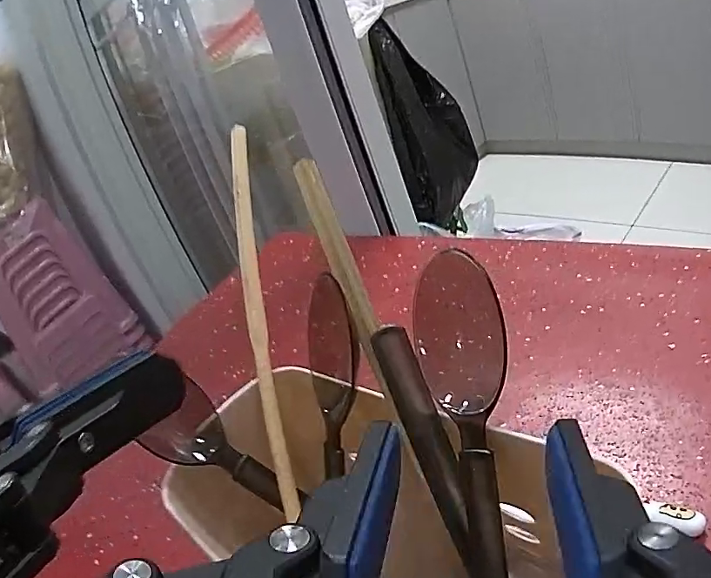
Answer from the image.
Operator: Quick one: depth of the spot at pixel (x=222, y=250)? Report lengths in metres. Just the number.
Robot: 1.187
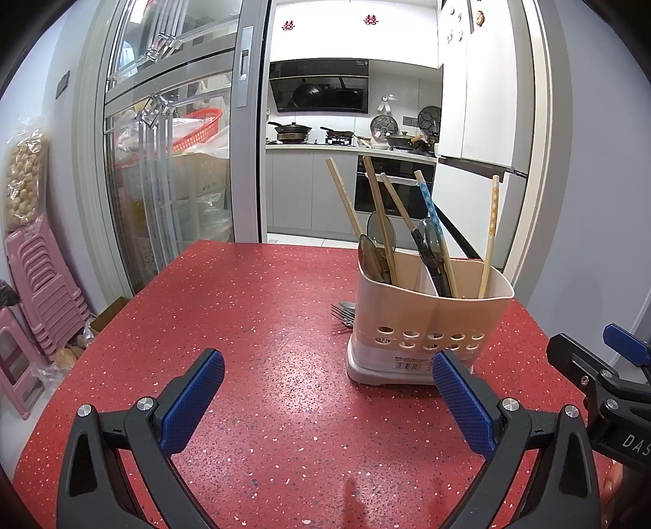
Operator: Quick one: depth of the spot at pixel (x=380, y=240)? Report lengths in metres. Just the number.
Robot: 0.246
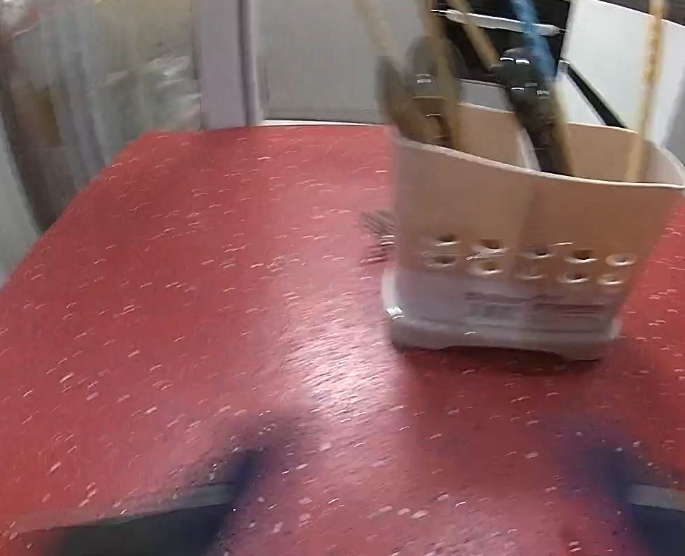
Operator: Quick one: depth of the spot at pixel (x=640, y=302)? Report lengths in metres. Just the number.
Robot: 0.279
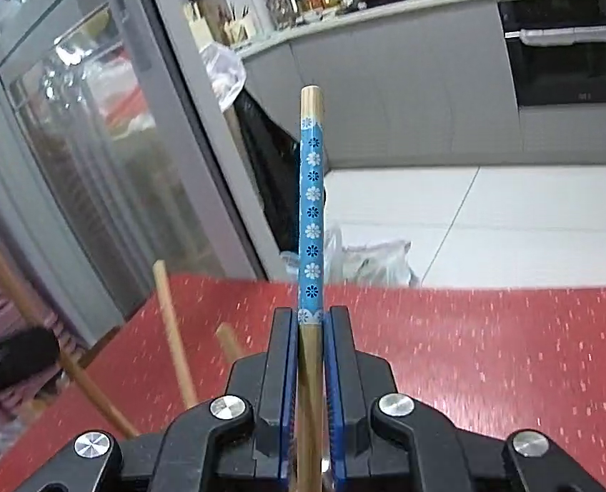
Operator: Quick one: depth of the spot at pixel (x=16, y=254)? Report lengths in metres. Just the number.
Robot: 1.313
